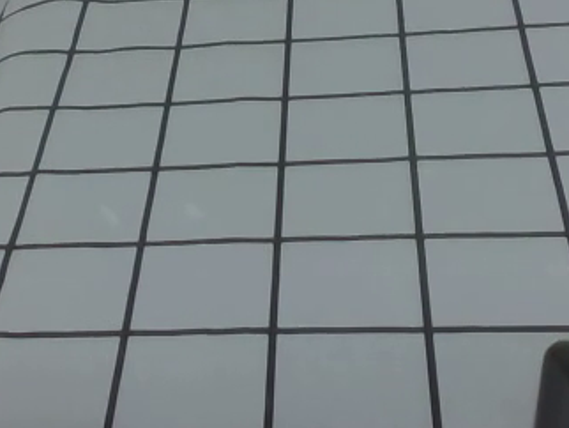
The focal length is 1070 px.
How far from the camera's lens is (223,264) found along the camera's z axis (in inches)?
15.27

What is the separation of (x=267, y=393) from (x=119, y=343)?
0.06m

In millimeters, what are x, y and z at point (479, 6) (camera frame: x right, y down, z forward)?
(88, -94, 491)

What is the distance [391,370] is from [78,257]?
0.12 metres

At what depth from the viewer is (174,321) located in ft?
1.22

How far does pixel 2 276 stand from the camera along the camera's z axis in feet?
1.29

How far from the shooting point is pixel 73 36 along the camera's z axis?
507mm

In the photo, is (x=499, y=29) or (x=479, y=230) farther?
(x=499, y=29)

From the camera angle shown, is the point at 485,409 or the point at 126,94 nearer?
the point at 485,409

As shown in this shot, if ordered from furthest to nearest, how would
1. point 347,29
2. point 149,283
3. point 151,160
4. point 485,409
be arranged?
point 347,29 → point 151,160 → point 149,283 → point 485,409

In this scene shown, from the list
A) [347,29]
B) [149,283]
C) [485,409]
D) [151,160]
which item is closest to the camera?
[485,409]

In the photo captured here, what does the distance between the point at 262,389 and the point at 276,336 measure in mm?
22

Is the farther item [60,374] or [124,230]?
[124,230]

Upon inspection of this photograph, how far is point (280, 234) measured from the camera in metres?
0.40

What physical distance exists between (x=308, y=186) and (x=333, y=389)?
0.10 metres

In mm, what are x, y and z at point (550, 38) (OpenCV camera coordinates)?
(114, -76, 467)

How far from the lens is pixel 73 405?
0.35 metres

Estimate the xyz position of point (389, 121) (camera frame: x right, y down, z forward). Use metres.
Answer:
(0.043, -0.038, 0.438)

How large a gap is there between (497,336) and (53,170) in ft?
0.62

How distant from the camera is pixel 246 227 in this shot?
40.0cm

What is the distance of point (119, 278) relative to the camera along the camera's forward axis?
0.39 meters

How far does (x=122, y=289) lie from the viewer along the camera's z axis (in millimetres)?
384

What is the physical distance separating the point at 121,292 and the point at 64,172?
76 millimetres
